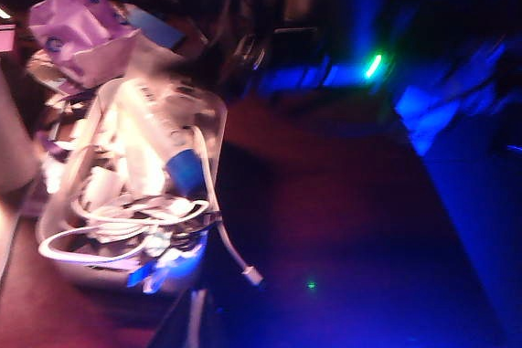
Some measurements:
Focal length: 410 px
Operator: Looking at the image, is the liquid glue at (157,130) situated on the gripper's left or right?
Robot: left
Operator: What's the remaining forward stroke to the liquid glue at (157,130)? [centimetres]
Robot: 33.2 cm
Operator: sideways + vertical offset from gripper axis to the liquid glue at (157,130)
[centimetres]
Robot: 8.1 cm to the left; 14.1 cm down
